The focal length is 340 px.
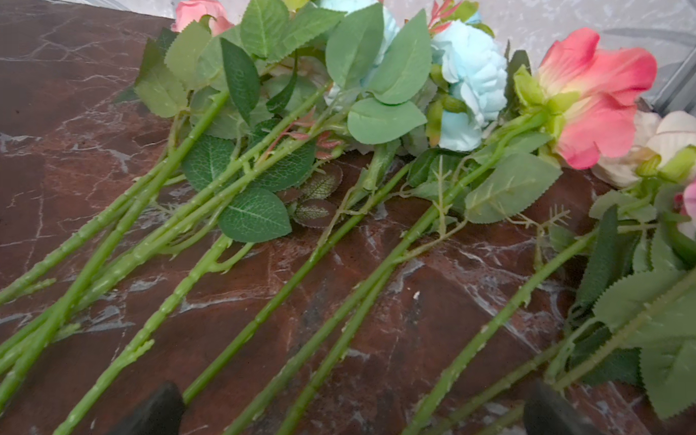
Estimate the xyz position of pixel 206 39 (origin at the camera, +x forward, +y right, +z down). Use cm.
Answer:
(28.2, -11.9, -14.0)

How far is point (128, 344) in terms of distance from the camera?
0.17 metres

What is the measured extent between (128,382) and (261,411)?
63 mm

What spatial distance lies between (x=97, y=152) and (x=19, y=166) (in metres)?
0.05

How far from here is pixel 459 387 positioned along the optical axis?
0.17 m

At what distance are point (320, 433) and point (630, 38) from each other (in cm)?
48.1

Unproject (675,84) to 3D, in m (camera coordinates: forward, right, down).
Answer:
(0.387, 0.379, -0.145)

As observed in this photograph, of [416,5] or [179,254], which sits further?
[416,5]

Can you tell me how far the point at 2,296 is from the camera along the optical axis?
0.18 m

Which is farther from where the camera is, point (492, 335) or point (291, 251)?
point (291, 251)

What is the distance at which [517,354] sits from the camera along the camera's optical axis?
18.6 cm

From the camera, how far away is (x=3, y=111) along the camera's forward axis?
26.9 centimetres

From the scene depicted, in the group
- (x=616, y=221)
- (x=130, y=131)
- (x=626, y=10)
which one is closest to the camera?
(x=616, y=221)

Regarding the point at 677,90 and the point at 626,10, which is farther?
the point at 677,90

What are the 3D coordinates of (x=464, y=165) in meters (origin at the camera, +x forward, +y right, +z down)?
(0.223, 0.076, -0.032)

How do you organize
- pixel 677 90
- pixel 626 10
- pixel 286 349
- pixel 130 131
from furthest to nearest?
pixel 677 90 → pixel 626 10 → pixel 130 131 → pixel 286 349

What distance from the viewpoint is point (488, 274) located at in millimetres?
216

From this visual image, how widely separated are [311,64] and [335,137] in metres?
0.04

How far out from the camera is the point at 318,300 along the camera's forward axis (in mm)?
195

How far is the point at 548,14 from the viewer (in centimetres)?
36.9

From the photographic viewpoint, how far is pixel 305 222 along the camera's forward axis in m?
0.23

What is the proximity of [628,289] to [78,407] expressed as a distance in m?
0.28

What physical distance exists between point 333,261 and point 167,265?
9.7 cm
